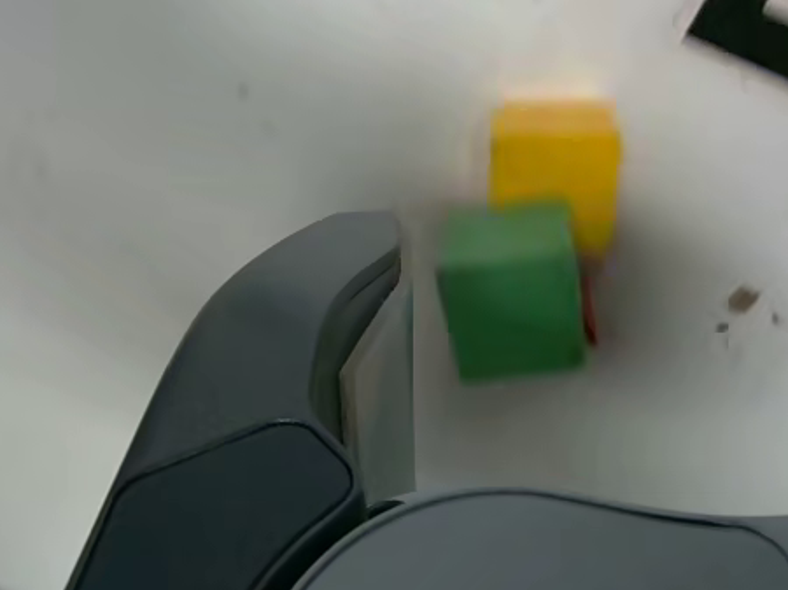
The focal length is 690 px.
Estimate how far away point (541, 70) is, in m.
0.238
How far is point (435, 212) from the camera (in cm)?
26.9
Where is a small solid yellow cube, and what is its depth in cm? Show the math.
Position in the image: (554, 158)
Edges: (489, 175), (616, 180)
Apparent size = √((616 - 489)² + (180 - 175)²) = 127 px
Physical size ≈ 4.3 cm
Distance = focal length · physical size / apparent size = 690 · 4.3 / 127 = 23.4 cm
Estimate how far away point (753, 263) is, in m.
0.263
